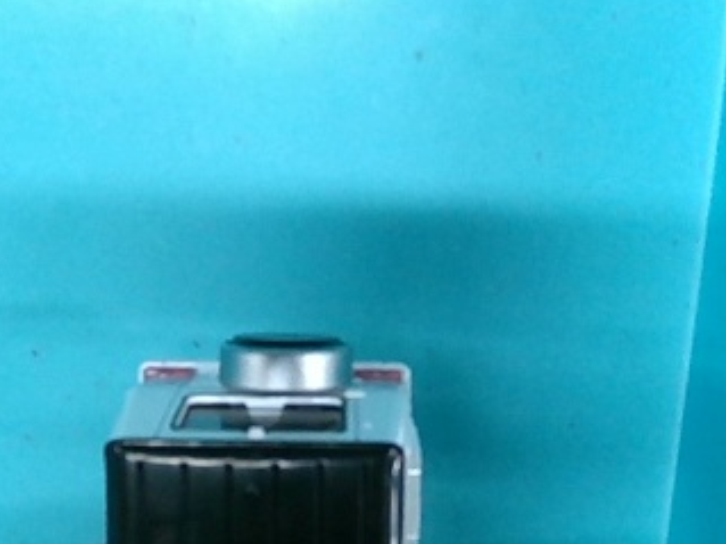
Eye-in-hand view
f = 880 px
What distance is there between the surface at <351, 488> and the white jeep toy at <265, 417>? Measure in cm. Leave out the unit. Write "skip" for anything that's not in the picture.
1.9

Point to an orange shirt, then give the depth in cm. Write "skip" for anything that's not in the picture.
skip

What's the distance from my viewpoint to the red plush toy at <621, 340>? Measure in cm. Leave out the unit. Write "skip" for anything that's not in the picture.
skip

